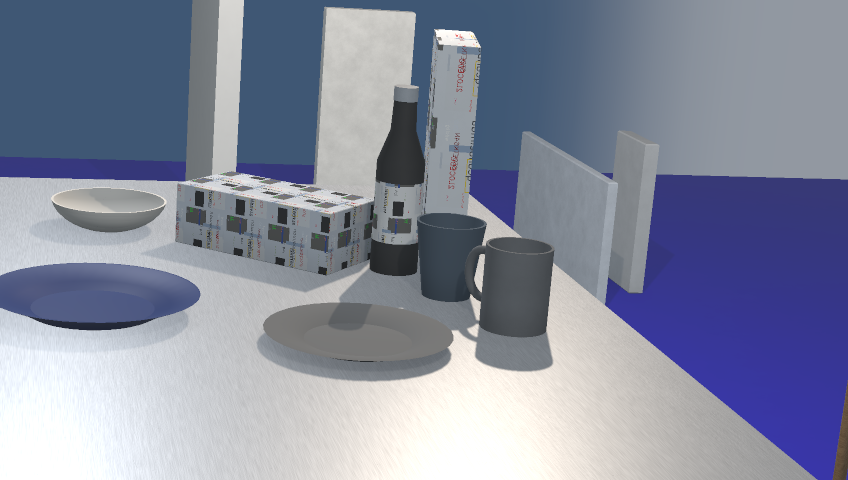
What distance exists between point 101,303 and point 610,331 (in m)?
0.56

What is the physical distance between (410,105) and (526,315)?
0.33 metres

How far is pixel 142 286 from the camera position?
1.67 metres

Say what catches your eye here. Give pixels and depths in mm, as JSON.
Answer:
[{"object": "bottle", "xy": [398, 191], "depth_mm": 1804}]

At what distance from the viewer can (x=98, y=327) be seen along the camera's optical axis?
1522 mm

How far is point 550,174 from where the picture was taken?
16.308ft

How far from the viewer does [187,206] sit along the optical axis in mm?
1890

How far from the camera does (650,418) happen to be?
1404mm

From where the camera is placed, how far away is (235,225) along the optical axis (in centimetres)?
185.9

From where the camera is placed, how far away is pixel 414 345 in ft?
5.08

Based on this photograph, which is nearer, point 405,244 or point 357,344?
point 357,344

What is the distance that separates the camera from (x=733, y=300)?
15.748 ft

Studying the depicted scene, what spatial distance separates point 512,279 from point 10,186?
88.5cm

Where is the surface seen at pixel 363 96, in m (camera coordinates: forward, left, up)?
(4.943, 0.202, 0.478)

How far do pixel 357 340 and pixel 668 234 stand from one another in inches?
166.31

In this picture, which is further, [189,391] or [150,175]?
[150,175]

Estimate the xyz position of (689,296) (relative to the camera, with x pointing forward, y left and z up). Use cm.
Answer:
(480.6, -86.0, -18.3)

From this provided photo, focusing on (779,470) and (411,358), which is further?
(411,358)
